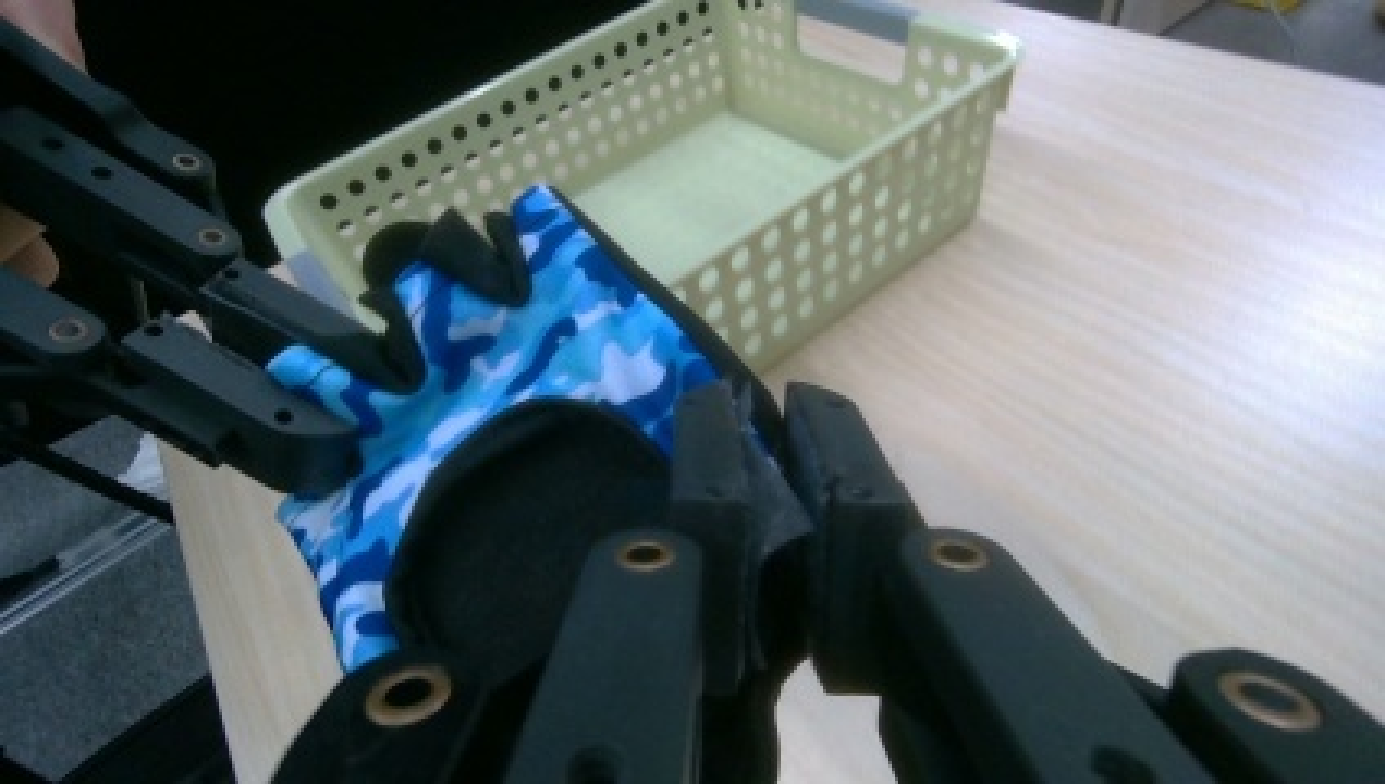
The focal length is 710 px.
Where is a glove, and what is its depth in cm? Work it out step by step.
Pixel: (556, 351)
Opposite edges: (314, 573), (645, 276)
Span in pixels = sqrt((645 - 314)**2 + (573 - 276)**2) = 445 px
Physical span ~ 7.3 cm
Depth = focal length * physical span / span in pixels = 710 * 7.3 / 445 = 11.6 cm
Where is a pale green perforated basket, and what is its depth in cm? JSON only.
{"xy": [775, 171], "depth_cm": 41.2}
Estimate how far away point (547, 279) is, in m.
0.12
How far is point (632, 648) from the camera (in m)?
0.05
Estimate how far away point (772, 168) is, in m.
0.41
